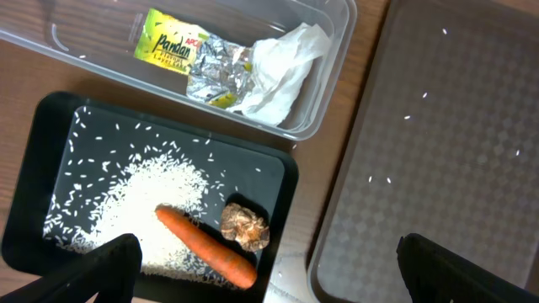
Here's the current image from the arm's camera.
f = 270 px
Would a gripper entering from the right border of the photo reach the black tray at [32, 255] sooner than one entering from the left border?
No
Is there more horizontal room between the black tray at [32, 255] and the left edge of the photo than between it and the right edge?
No
